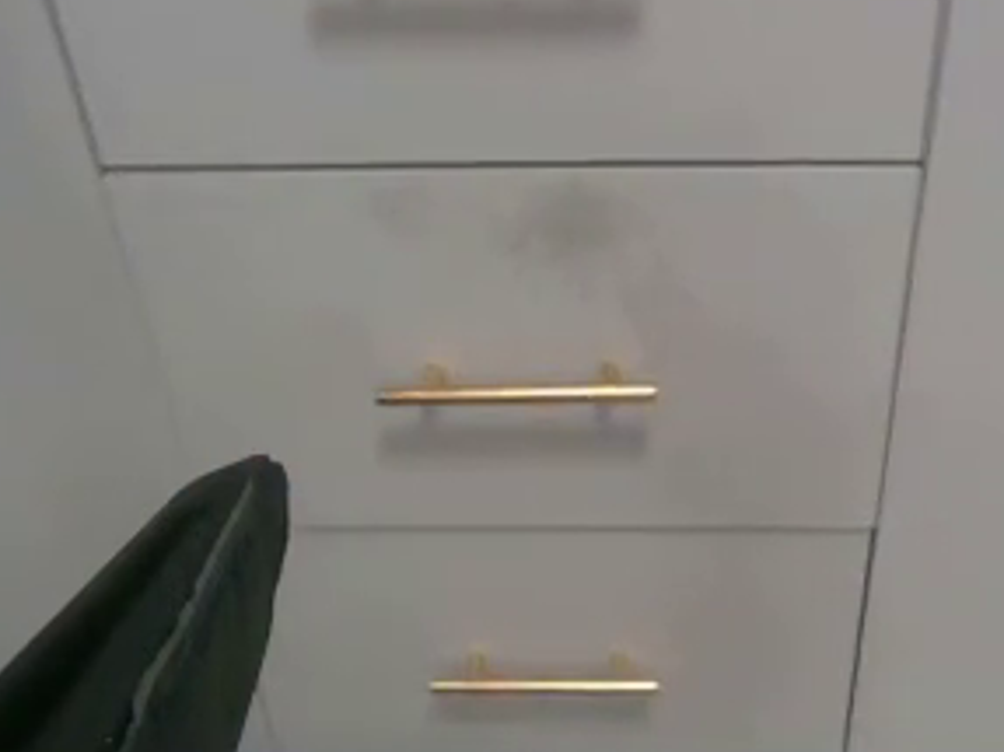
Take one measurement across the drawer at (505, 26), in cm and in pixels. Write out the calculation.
True size ≈ 38.0 cm
Endpoints: (64, 26), (932, 26)
Size in pixels = 932 - 64 = 868 px
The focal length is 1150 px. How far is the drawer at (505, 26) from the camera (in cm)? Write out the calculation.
Depth = focal length × true size / size in pixels = 1150 × 38.0 / 868 = 50.3 cm
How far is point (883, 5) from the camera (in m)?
0.492
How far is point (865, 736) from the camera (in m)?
0.776
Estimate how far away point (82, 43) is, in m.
0.505
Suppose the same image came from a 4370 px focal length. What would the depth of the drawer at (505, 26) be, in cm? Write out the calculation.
Depth = focal length × true size / size in pixels = 4370 × 38.0 / 868 = 191.3 cm
